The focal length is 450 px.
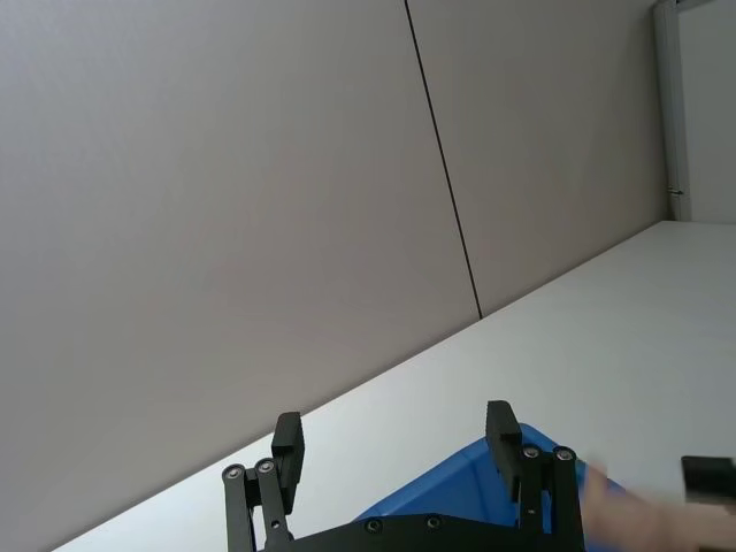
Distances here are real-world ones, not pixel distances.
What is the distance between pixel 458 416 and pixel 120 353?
35.2 centimetres

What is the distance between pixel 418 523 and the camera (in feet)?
0.43

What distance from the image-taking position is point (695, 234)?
0.72 metres

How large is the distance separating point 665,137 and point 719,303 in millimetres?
359

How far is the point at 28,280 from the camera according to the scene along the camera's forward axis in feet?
1.34

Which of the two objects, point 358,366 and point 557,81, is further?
point 557,81

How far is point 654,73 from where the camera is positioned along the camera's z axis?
735 mm

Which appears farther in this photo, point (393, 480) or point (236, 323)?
point (236, 323)

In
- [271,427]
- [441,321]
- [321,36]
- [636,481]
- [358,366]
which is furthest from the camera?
[441,321]

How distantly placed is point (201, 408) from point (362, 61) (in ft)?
1.43

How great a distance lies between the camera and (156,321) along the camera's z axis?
1.530ft

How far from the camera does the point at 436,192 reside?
596mm

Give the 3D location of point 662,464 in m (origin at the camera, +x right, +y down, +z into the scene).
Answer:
(0.231, 0.154, 0.354)

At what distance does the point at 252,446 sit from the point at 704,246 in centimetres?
69.7

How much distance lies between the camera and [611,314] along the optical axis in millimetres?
572

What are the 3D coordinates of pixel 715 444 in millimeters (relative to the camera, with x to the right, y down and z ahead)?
(276, 140, 358)

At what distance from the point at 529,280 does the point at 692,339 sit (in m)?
0.24

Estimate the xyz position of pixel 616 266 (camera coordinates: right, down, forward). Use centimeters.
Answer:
(38.1, -0.4, 69.5)

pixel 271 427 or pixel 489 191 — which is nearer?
pixel 271 427

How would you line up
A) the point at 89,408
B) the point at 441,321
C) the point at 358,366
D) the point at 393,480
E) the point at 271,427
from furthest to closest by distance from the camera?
the point at 441,321 → the point at 358,366 → the point at 271,427 → the point at 89,408 → the point at 393,480

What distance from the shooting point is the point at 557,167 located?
2.232 feet

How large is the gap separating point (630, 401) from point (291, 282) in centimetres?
37.0

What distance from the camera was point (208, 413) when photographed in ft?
1.66
